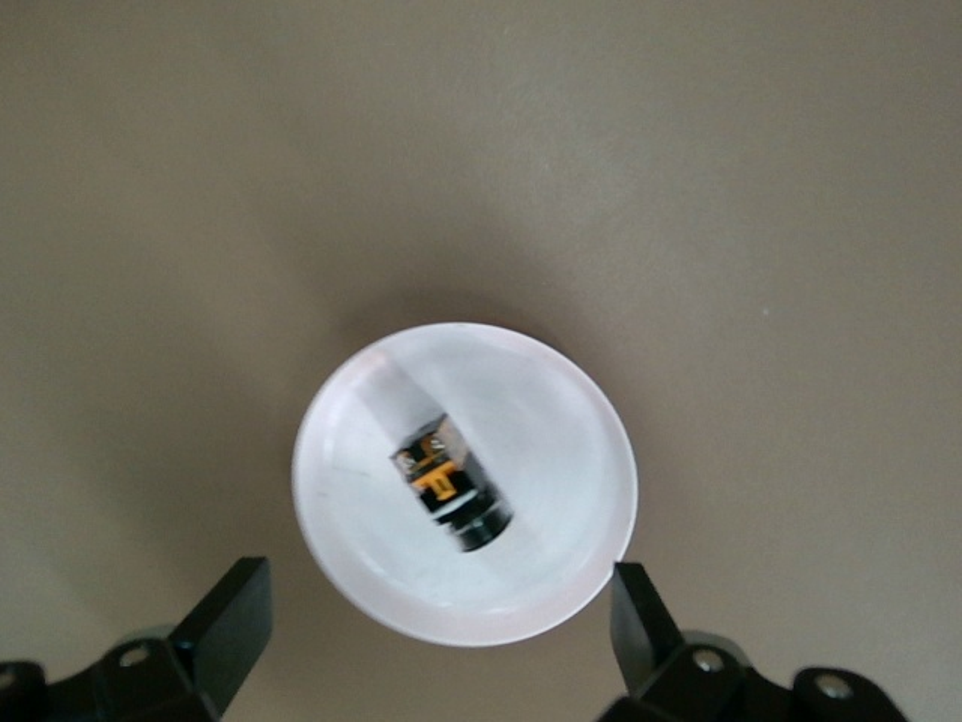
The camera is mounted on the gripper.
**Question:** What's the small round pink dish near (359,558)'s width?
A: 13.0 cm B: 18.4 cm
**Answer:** B: 18.4 cm

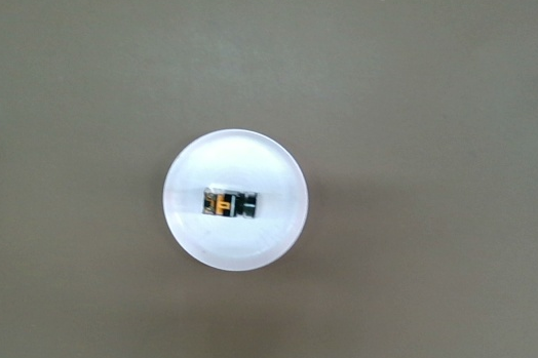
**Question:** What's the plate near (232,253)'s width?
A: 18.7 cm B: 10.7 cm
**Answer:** A: 18.7 cm

